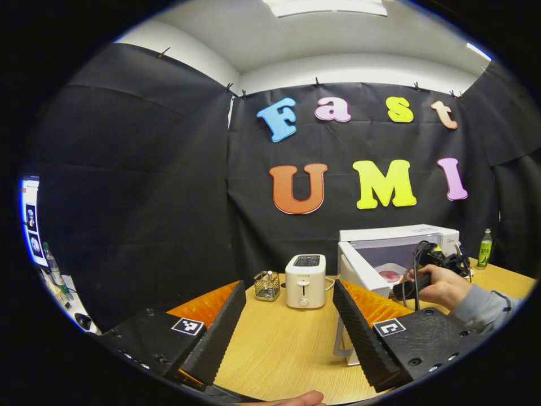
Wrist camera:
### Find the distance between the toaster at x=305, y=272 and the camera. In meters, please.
0.461 m

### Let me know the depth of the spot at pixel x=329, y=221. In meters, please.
0.869 m

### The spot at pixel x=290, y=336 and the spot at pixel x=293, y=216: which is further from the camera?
The spot at pixel x=293, y=216

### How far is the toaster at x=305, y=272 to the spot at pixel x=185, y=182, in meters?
0.702 m

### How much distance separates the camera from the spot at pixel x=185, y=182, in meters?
0.810 m

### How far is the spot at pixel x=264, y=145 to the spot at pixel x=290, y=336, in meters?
1.029 m

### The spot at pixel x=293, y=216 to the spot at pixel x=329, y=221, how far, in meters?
0.185 m

